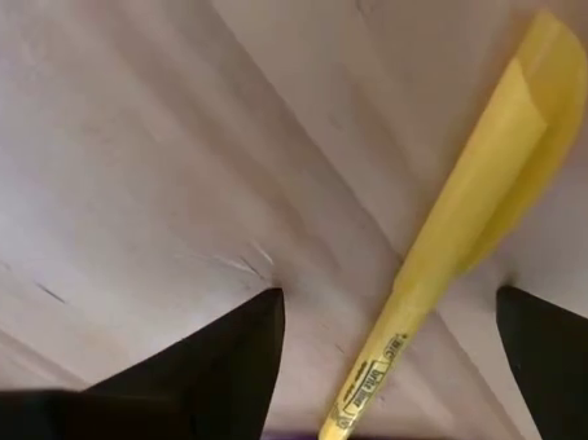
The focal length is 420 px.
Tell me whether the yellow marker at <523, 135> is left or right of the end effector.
right
